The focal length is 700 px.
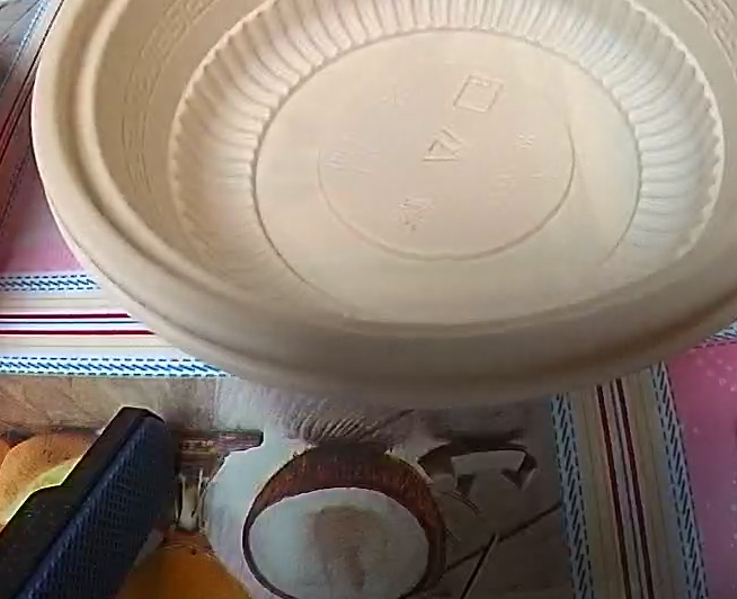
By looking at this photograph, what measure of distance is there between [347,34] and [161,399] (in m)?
0.100

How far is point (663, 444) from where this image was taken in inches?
4.42

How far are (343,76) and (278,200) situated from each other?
0.040 metres

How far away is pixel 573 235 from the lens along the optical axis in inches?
5.34

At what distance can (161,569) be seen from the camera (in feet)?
0.366

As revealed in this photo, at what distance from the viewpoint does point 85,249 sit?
0.091 meters

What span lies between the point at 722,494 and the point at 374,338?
0.238 ft

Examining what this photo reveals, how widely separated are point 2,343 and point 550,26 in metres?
0.151

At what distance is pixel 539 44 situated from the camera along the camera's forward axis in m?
0.163

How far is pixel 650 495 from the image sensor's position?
0.108 meters

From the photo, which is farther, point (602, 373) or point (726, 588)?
point (726, 588)

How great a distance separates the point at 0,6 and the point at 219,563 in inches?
7.92

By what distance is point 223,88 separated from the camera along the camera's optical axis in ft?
0.490

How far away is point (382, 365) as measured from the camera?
7.8cm

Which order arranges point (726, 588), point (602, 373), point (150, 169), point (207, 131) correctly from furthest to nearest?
point (207, 131) > point (150, 169) > point (726, 588) > point (602, 373)

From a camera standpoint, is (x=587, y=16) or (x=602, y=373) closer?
(x=602, y=373)

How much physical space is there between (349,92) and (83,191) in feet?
0.272

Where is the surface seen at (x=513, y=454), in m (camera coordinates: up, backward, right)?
(-0.027, -0.116, 0.024)

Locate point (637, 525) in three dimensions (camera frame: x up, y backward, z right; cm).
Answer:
(-3.9, -10.6, 4.4)

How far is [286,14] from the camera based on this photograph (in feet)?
0.513

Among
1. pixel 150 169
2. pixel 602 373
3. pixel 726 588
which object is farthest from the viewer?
pixel 150 169

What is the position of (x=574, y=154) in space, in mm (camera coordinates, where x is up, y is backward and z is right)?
(32, -146, 45)

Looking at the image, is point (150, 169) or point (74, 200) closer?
point (74, 200)
